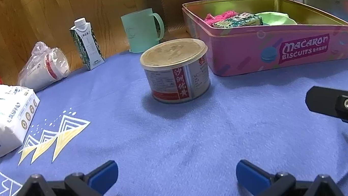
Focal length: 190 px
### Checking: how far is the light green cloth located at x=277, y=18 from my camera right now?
Approx. 0.305 m.

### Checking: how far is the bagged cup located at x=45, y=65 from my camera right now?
Approx. 0.380 m.

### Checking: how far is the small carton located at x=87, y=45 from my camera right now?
Approx. 0.392 m.

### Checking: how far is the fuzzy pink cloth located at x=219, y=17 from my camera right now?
Approx. 0.327 m.

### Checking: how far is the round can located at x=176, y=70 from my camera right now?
Approx. 0.205 m.

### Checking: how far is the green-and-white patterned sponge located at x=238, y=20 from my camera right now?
Approx. 0.281 m.

